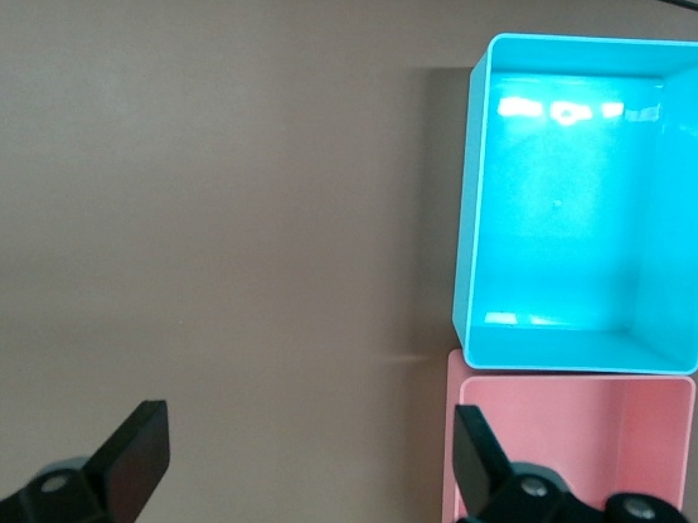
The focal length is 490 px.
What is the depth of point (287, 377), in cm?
58.7
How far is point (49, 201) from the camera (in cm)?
55.5
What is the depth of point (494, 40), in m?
0.442
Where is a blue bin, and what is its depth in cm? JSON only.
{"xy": [602, 137], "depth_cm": 54.9}
